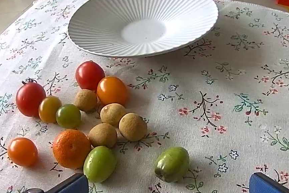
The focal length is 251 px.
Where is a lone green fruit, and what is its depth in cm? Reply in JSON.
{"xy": [172, 164], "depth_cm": 20.4}
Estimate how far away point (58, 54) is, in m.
0.333
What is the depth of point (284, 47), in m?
0.332
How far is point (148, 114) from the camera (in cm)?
25.9
